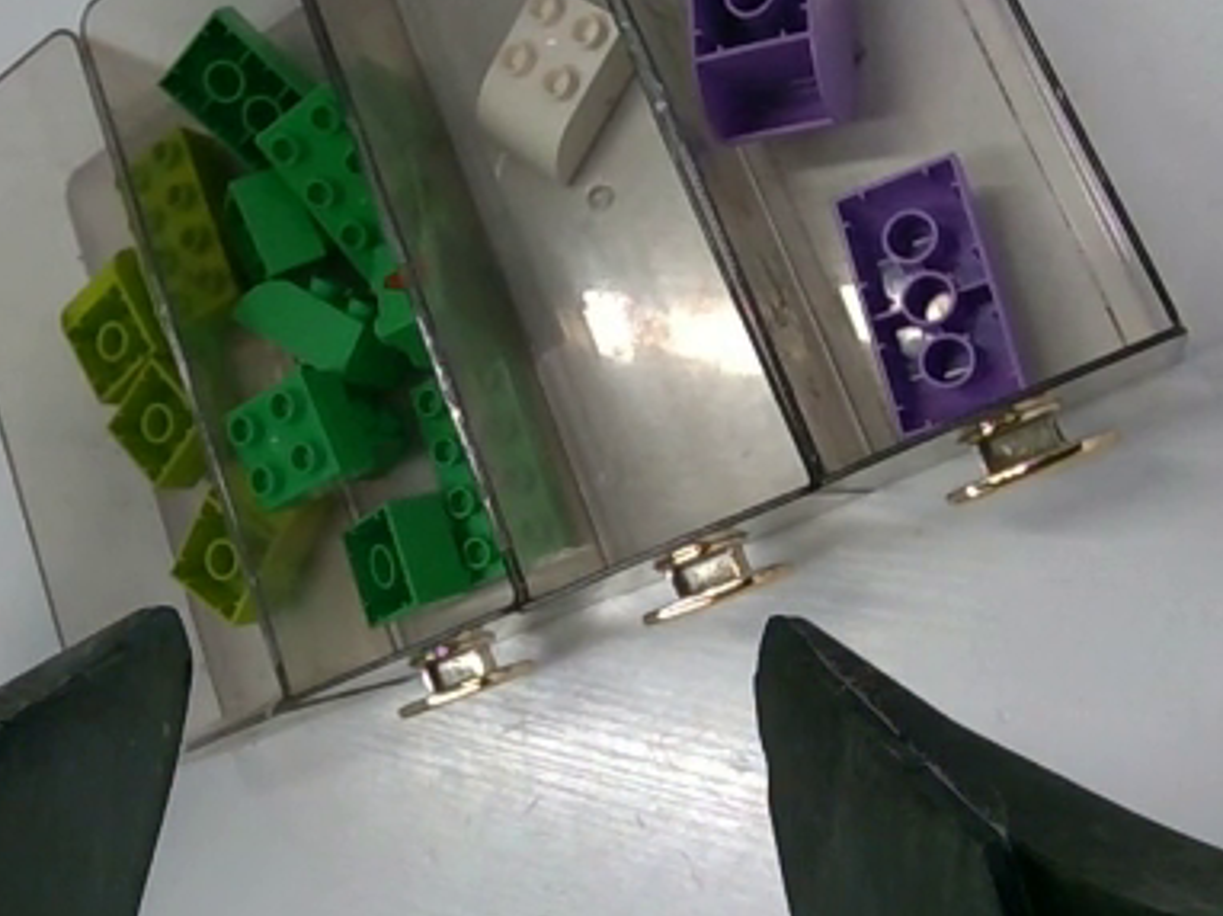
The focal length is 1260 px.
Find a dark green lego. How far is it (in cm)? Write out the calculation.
Position in the image: (235, 78)
Opposite edges: (206, 125), (272, 47)
Span in pixels = √((272 - 206)² + (125 - 47)²) = 102 px
Physical span ≈ 3.4 cm
Depth = focal length × physical span / span in pixels = 1260 × 3.4 / 102 = 42.0 cm
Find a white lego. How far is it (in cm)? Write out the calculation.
Position in the image: (555, 84)
Opposite edges: (502, 50), (610, 112)
Span in pixels = √((610 - 502)² + (112 - 50)²) = 125 px
Physical span ≈ 3.6 cm
Depth = focal length × physical span / span in pixels = 1260 × 3.6 / 125 = 36.3 cm
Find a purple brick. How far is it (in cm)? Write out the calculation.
Position in the image: (917, 245)
Opposite edges: (870, 313), (992, 277)
Span in pixels = √((992 - 870)² + (313 - 277)²) = 127 px
Physical span ≈ 3.1 cm
Depth = focal length × physical span / span in pixels = 1260 × 3.1 / 127 = 30.8 cm
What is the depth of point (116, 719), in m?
0.125
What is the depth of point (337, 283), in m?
0.391
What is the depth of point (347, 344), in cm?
37.2
